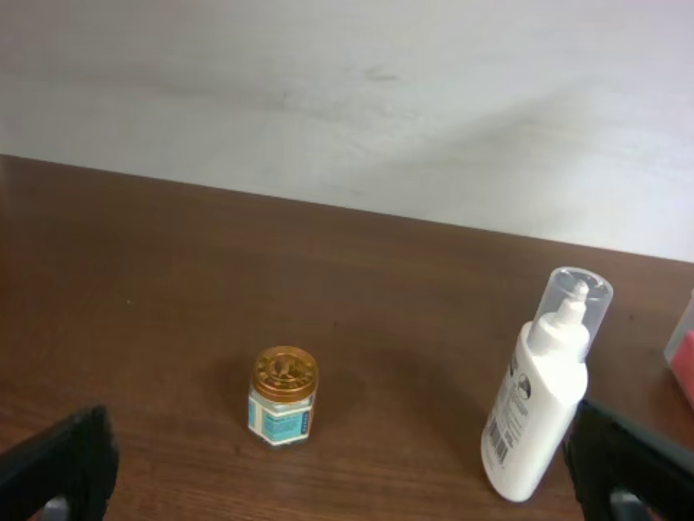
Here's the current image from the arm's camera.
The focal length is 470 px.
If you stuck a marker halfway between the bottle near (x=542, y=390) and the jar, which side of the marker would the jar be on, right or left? left
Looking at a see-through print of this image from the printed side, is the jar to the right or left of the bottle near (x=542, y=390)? left
